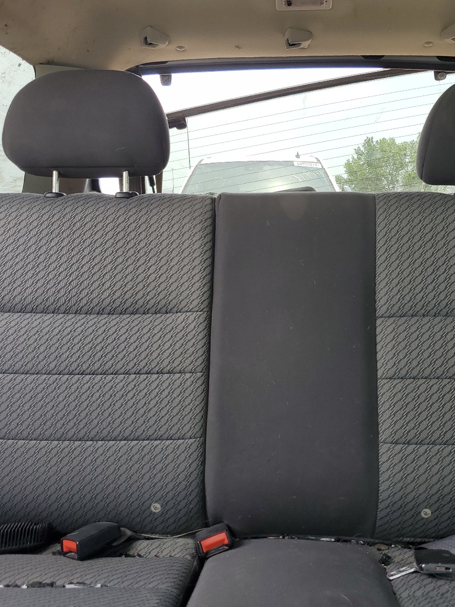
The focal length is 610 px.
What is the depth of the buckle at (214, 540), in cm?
88.0
